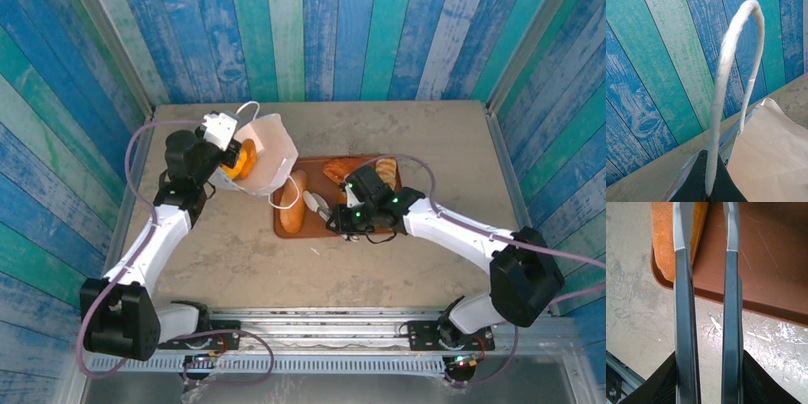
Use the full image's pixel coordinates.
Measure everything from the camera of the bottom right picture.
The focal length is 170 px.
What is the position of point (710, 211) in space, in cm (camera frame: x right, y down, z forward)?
(0.4, -10.5, 18.7)

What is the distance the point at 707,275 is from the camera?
19.9cm

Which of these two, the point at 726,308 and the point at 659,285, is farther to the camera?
the point at 659,285

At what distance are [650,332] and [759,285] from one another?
0.633 ft

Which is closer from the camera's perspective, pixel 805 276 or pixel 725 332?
pixel 725 332

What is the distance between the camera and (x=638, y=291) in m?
0.28

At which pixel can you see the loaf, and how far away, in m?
(663, 240), 0.165 m

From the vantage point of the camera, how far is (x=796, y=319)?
154mm

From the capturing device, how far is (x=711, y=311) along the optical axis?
0.21 m

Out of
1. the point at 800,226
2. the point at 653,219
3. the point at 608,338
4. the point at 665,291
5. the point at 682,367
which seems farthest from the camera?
the point at 608,338

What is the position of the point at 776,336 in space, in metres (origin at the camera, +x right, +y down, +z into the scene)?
(0.072, 0.035, 0.170)

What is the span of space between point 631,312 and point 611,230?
0.508ft

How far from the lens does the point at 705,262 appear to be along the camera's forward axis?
0.20 m

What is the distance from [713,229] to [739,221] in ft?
0.32

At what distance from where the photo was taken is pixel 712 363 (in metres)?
0.22

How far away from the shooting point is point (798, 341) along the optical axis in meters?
0.16

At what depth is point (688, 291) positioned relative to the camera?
0.278 feet

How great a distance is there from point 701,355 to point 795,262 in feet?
0.52

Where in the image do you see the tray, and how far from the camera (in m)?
(774, 265), 0.159 m
